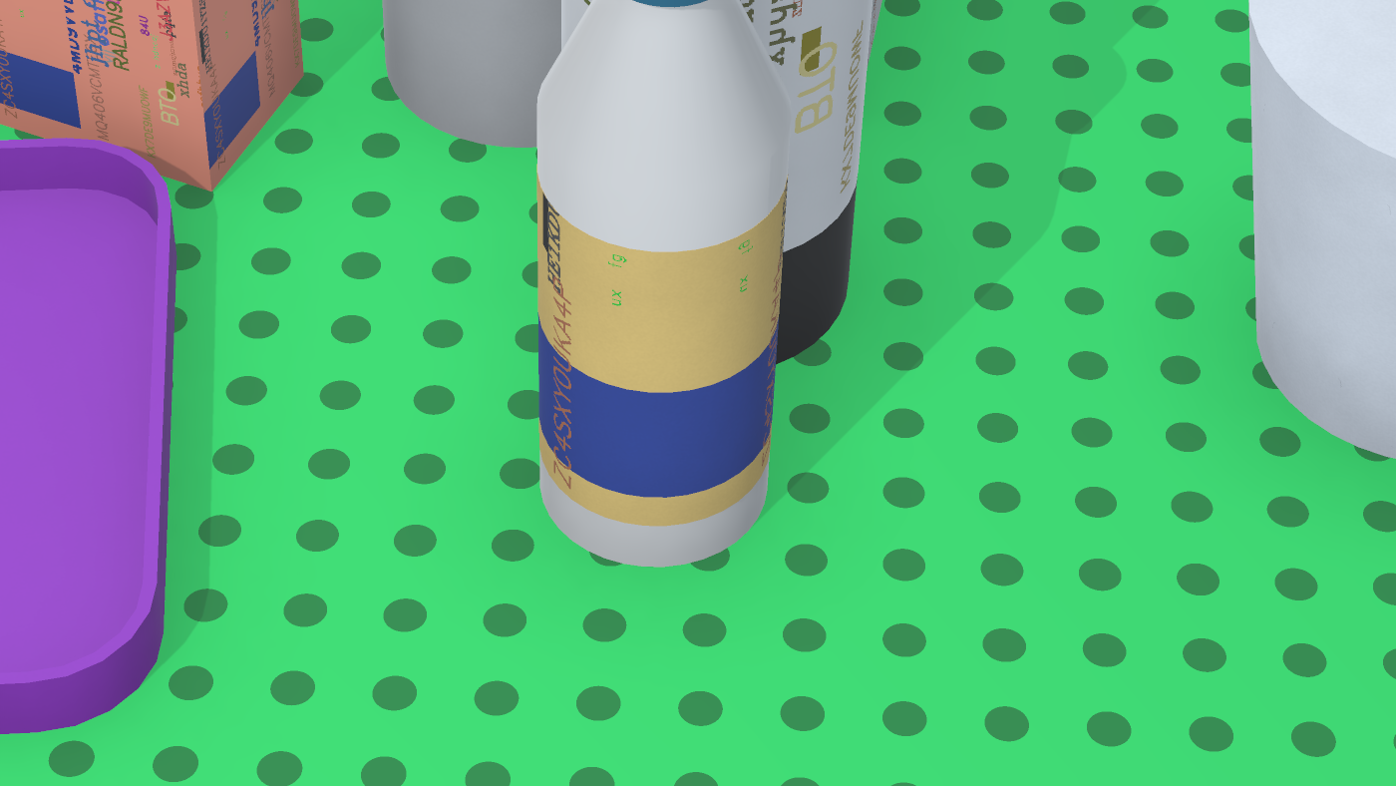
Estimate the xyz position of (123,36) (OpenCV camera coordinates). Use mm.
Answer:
(-150, -93, 864)

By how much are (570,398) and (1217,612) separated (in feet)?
0.543

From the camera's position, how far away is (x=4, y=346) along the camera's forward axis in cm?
84.6

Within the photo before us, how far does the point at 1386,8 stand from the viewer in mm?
788

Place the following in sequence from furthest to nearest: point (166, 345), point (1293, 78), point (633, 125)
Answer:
point (166, 345), point (1293, 78), point (633, 125)

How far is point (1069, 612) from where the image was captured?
0.798 m

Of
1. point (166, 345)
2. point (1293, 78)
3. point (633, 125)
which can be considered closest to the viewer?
point (633, 125)

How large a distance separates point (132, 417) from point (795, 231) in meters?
0.173

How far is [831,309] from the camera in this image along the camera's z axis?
85.9 cm

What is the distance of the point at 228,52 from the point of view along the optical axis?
2.871 feet

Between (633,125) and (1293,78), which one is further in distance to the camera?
(1293,78)

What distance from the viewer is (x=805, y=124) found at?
2.616ft

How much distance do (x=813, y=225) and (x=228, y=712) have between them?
189 millimetres

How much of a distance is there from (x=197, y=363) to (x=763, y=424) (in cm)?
15.5

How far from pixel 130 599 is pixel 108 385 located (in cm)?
7.2

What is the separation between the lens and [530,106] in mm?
899

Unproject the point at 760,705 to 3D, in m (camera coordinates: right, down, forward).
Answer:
(0.015, 0.073, 0.775)

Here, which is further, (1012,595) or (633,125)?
(1012,595)

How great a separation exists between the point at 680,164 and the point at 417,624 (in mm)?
144

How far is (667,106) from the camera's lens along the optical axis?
709mm

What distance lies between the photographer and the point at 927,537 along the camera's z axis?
32.04 inches

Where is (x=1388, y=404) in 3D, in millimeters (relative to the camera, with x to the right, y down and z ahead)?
(171, 3, 820)
